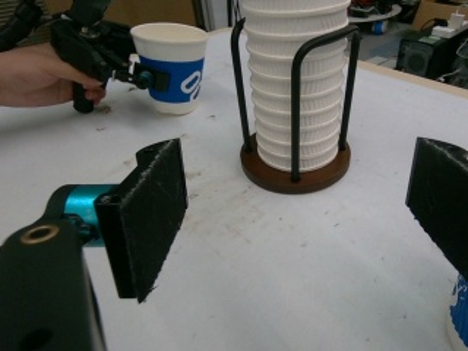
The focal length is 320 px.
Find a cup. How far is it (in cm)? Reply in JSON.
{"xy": [170, 43], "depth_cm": 33.7}
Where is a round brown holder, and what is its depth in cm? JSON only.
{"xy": [281, 182], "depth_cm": 27.6}
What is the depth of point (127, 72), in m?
0.349
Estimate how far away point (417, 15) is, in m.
2.327
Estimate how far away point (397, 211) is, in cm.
25.6
